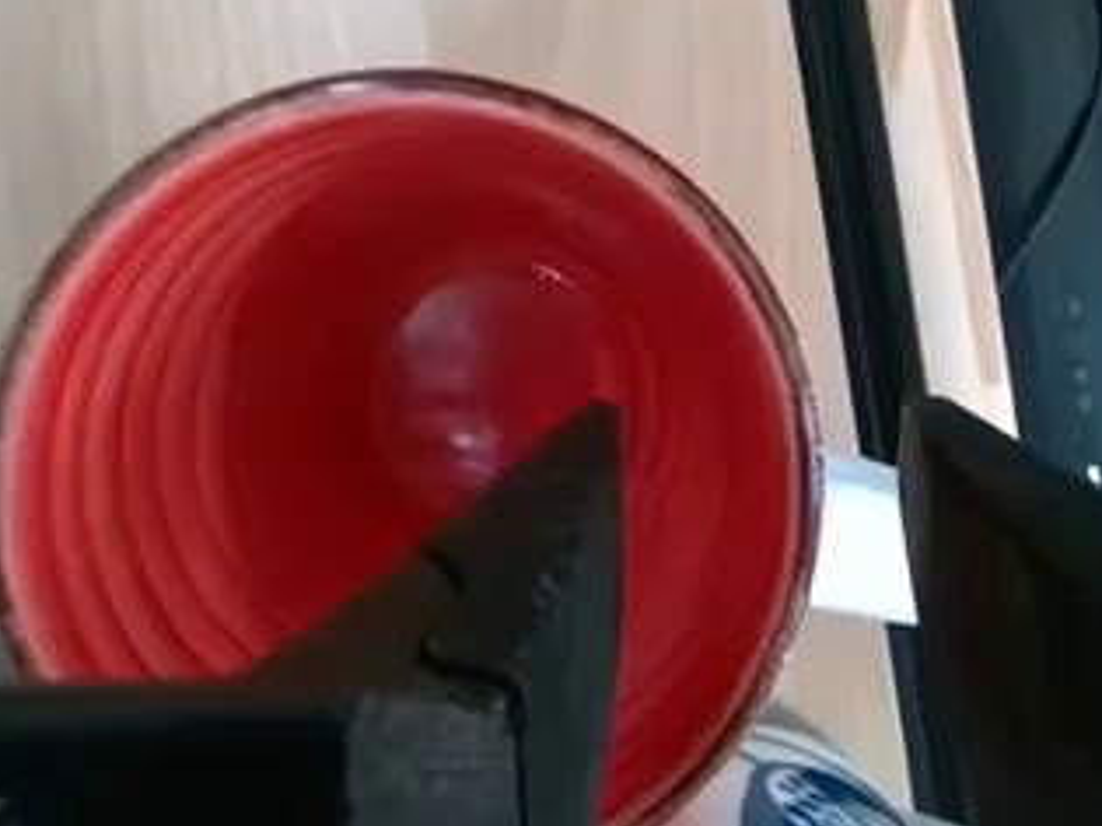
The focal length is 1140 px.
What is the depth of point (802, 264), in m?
0.226
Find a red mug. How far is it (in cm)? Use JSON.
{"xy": [197, 467], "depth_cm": 14.8}
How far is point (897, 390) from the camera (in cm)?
24.8
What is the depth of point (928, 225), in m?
0.263
